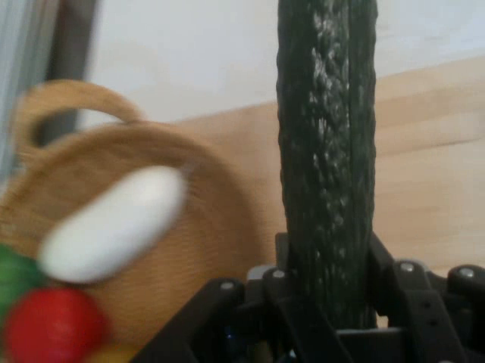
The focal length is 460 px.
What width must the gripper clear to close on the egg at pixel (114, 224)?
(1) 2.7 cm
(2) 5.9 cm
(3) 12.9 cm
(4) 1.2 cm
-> 2
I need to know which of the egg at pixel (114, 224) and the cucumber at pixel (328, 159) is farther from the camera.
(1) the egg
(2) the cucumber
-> 1
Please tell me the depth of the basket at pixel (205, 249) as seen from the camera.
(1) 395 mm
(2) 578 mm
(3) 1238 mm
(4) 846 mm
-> 1
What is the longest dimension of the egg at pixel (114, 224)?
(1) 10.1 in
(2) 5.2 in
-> 2
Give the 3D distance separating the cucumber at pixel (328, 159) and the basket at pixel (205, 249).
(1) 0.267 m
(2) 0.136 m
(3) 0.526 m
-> 1
